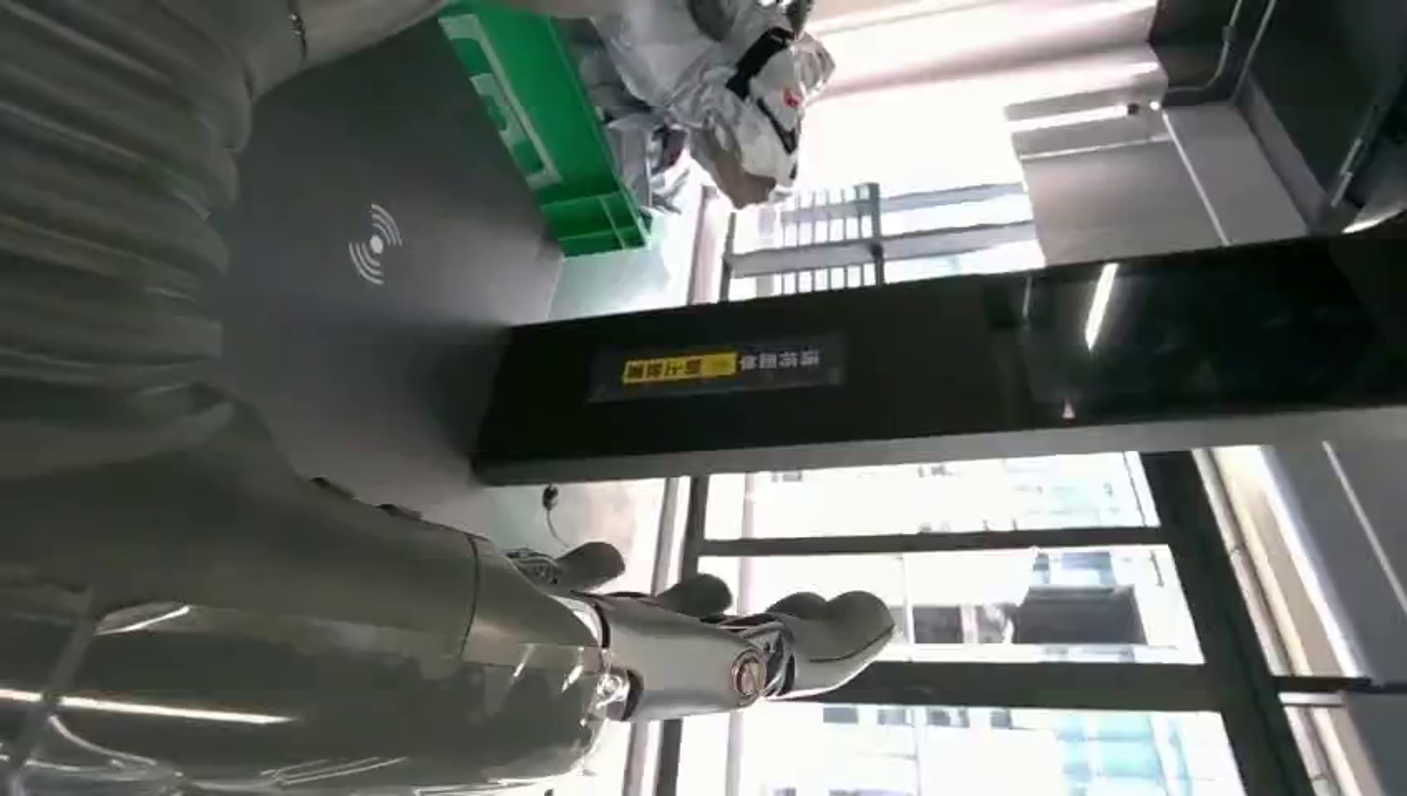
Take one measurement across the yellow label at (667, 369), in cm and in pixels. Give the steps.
Physical size ≈ 9.5 cm
Edges: (622, 373), (738, 363)
Apparent size = √((738 − 622)² + (373 − 363)²) = 116 px
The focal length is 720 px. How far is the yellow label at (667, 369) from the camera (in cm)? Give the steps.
Distance = focal length × physical size / apparent size = 720 × 9.5 / 116 = 59.0 cm
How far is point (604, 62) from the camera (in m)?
0.67
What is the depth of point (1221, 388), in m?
0.45
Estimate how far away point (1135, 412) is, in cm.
45.9
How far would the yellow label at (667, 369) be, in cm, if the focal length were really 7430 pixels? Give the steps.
Distance = focal length × physical size / apparent size = 7430 × 9.5 / 116 = 608.5 cm
